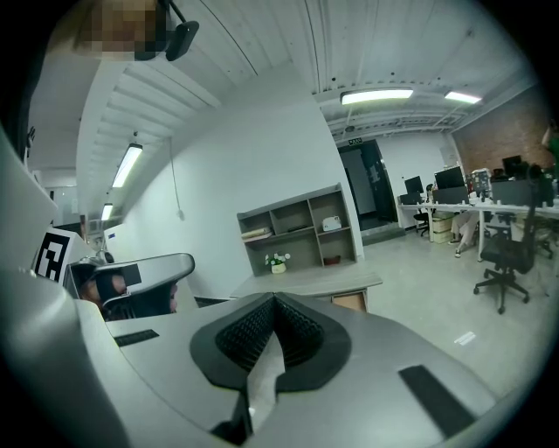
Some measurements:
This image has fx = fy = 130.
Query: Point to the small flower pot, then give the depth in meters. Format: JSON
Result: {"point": [278, 262], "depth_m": 1.08}
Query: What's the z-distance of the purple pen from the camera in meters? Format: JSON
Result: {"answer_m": null}
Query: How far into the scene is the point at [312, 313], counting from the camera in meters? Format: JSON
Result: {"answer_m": 0.07}
